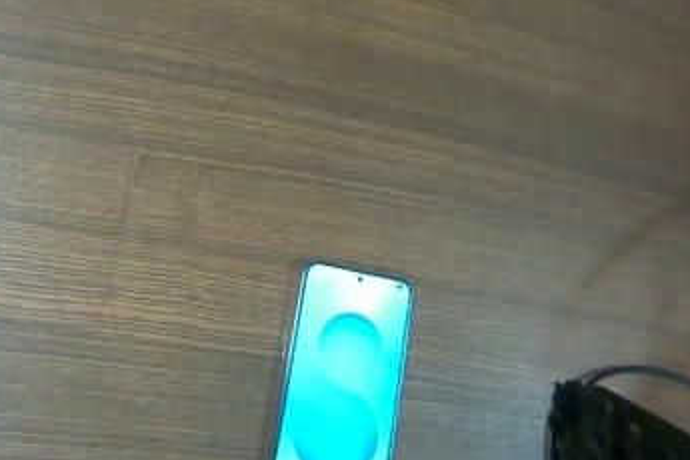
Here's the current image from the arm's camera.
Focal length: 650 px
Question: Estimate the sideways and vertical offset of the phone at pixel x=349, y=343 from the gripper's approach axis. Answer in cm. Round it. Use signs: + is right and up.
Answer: (5, -18)

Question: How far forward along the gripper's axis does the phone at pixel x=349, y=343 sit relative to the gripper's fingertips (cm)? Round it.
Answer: 23

